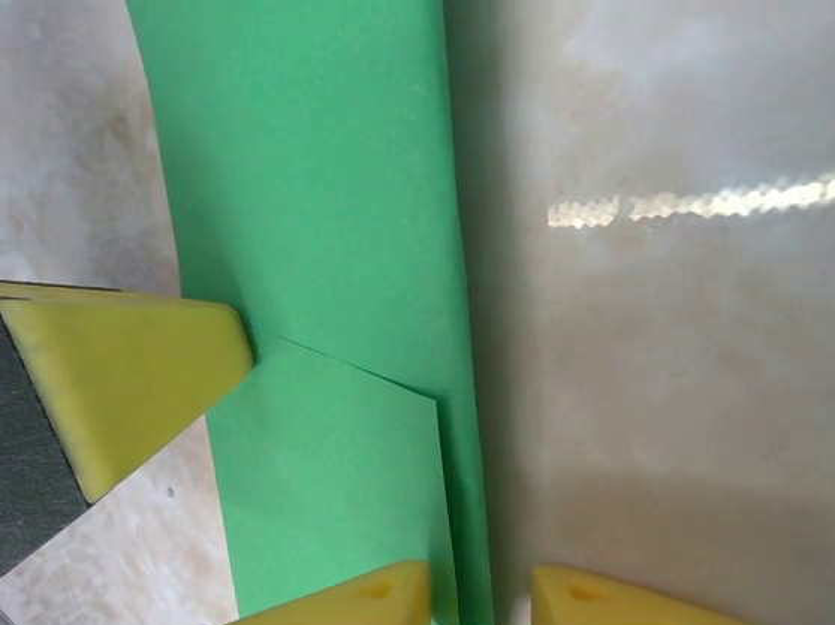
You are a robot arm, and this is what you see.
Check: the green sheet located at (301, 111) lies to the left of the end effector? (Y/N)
Y.
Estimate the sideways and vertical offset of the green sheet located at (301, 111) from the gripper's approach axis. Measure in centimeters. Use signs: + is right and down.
[-2.8, -6.8]
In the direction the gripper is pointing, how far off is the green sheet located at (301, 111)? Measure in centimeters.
2.9
